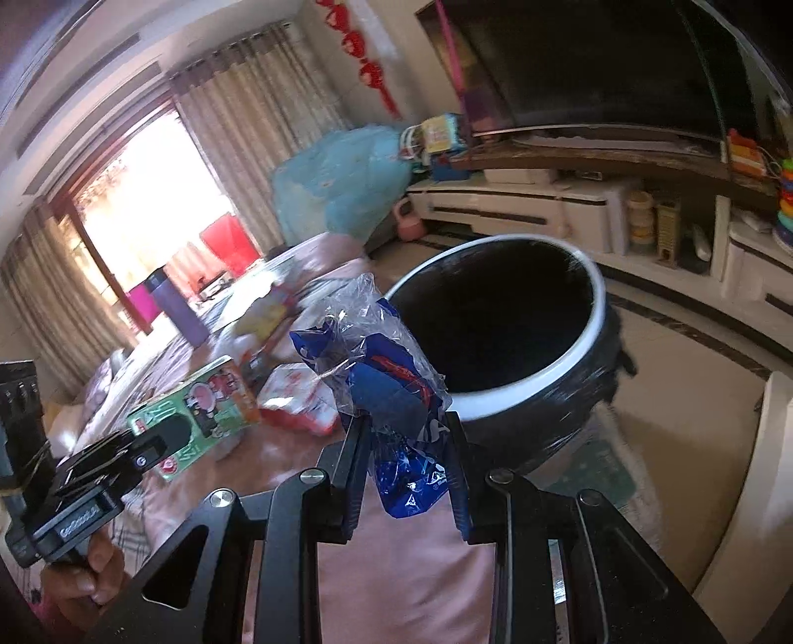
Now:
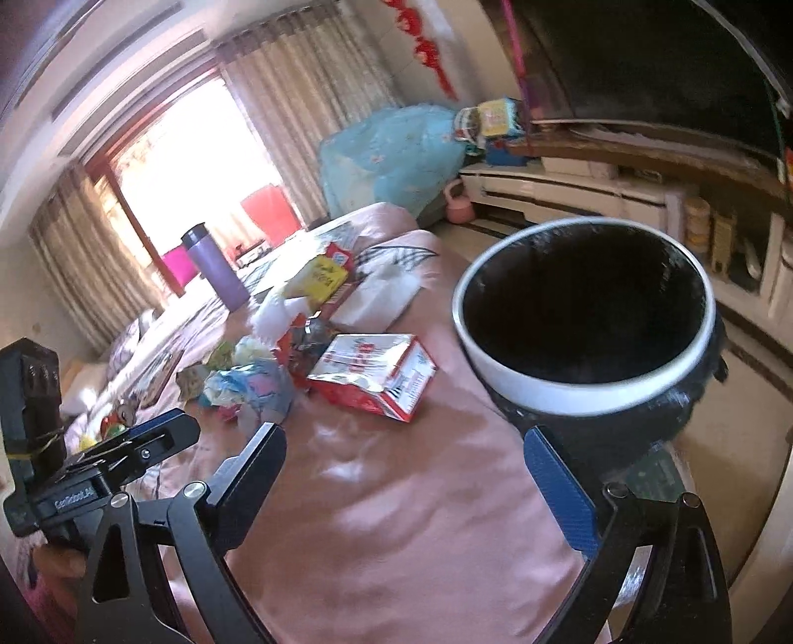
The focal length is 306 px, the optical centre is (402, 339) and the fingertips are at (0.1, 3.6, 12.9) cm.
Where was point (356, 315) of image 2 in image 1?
[291, 348]
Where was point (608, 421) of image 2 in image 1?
[497, 422]
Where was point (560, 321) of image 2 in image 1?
[478, 334]
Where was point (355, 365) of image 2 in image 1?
[286, 393]
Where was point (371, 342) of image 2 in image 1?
[300, 371]
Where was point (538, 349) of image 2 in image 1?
[458, 362]
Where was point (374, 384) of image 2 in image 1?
[297, 407]
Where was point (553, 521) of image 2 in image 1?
[452, 515]
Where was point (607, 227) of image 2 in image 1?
[513, 242]
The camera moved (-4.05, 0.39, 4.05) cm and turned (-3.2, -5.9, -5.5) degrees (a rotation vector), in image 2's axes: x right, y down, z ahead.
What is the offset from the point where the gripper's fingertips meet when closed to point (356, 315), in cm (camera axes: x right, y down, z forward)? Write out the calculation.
In image 1: (291, 348)
Lens distortion: too large to triangulate
Estimated depth ≈ 25.2 cm
Right of the camera = (x − centre x) × depth / focal length = (356 − 402) × 25.2 / 306 = -3.8 cm
Down from the camera = (y − centre y) × depth / focal length = (315 − 339) × 25.2 / 306 = -2.0 cm
From the fingertips = (right, down, depth) − fingertips = (-3.8, -2.0, 25.2) − (0.1, 3.6, 12.9) = (-3.9, -5.6, 12.3) cm
Is that point where the fingertips would close? no
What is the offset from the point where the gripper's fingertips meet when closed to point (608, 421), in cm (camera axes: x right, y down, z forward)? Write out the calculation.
In image 1: (497, 422)
Lens distortion: too large to triangulate
Estimated depth ≈ 11.9 cm
Right of the camera ≈ 9.9 cm
Down from the camera ≈ 3.9 cm
From the fingertips = (right, down, depth) − fingertips = (9.9, 3.9, 11.9) − (0.1, 3.6, 12.9) = (9.8, 0.3, -1.0) cm
Is that point where the fingertips would close? no
